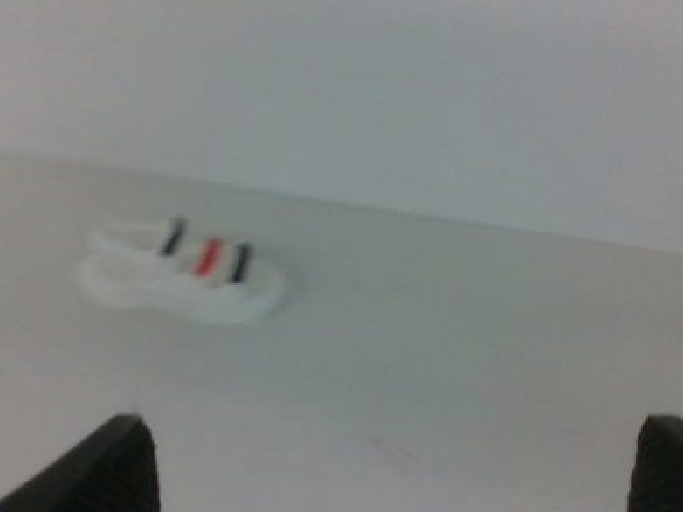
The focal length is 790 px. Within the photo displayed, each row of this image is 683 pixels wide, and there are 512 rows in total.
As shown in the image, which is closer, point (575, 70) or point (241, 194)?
point (575, 70)

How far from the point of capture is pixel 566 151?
577 mm

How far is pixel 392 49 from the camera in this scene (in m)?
0.554

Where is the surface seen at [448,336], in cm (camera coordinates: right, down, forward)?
(7.2, 5.4, 53.0)

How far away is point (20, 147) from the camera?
642 millimetres

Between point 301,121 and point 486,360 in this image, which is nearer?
point 486,360

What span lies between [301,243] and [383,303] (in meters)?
0.084

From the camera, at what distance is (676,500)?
10.3cm

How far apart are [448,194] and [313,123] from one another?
118mm

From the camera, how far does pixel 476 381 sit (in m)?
0.501

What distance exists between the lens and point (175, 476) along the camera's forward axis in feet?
1.430

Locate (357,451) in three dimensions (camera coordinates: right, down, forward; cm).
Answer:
(0.9, 11.3, 45.6)

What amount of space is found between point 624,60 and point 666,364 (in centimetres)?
20.7

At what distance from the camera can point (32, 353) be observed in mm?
493

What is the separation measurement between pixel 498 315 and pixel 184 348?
0.214 m

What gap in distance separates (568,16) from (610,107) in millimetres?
74

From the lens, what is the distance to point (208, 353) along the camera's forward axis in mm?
503

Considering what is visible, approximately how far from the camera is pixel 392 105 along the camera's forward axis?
57.7cm

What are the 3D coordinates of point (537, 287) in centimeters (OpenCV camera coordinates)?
(14.2, 2.3, 57.2)

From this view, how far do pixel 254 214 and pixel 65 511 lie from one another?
530 mm
